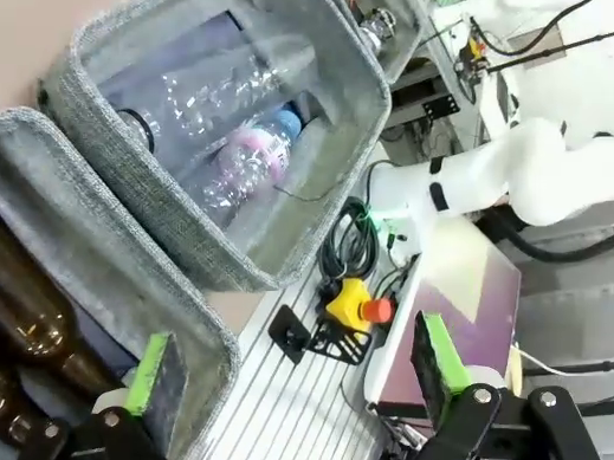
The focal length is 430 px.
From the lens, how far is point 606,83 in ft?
8.804

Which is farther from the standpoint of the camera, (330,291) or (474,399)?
(330,291)

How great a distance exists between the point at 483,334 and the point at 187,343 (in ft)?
2.815

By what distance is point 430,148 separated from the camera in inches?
118.60

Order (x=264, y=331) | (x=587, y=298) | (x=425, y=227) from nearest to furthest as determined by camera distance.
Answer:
(x=264, y=331) → (x=425, y=227) → (x=587, y=298)

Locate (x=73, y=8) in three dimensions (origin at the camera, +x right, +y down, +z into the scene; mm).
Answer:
(-192, -185, 287)

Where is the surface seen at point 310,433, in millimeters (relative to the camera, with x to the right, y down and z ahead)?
(9, 326, 637)

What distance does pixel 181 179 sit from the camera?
351mm

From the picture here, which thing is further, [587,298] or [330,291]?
[587,298]

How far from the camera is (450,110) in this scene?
1744 millimetres

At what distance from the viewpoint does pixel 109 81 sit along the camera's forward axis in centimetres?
30.1

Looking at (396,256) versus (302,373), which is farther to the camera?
(396,256)

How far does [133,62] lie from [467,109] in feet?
5.466

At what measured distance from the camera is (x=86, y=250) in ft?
0.820

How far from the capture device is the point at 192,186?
0.360 m

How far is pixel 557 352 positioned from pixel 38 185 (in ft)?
10.289

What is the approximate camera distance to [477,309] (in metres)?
0.975

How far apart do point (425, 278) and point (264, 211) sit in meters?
0.597

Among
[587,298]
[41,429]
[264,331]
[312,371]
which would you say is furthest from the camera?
[587,298]

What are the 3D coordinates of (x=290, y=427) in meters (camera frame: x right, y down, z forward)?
(-0.022, 0.300, 0.605)

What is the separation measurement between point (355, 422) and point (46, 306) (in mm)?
651

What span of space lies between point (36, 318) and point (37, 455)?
0.510 ft

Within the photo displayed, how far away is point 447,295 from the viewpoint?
92.7cm
